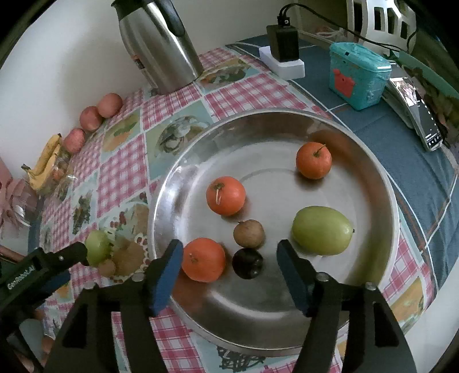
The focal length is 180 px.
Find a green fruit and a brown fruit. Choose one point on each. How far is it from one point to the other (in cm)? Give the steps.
Green fruit: pixel (322, 230), depth ~ 11.2 cm
Brown fruit: pixel (249, 233), depth ~ 13.9 cm
Difference across the image ~ 5.1 cm
Depth difference = 13.9 - 11.2 = 2.7 cm
Total distance = sqrt(difference across the image**2 + depth difference**2) = sqrt(5.1**2 + 2.7**2) = 5.8 cm
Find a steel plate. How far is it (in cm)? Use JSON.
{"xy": [287, 115], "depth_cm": 16.7}
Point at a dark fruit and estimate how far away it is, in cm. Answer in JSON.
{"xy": [247, 263], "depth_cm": 13.2}
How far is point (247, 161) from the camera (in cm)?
19.1
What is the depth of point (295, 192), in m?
0.165
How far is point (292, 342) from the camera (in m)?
0.094
